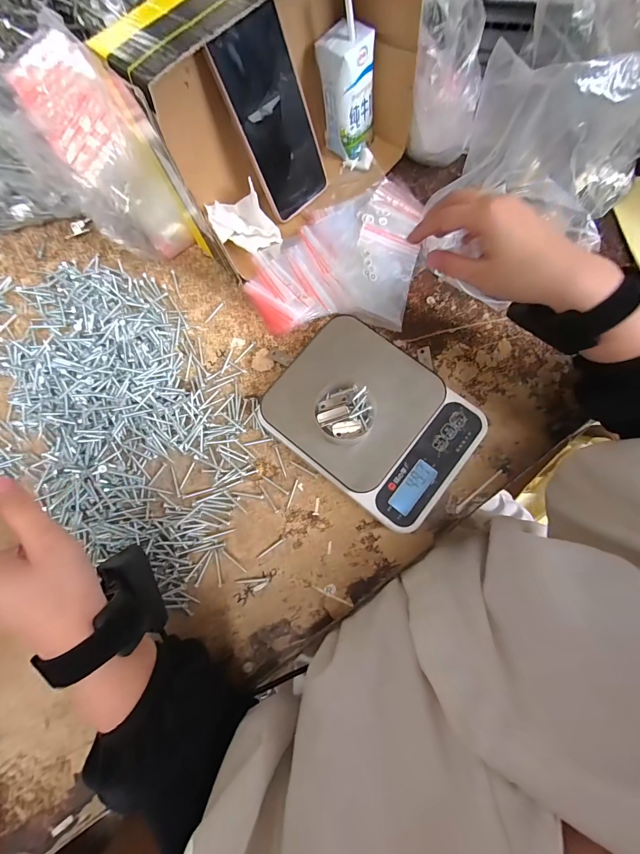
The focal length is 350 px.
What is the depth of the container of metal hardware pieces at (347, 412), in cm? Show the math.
Endpoints: (314, 412), (373, 412)
Physical size: about 5.5 cm
Size in the image = 373 - 314 = 59 px
Distance = focal length * physical size / size in the image = 350 * 5.5 / 59 = 32.6 cm
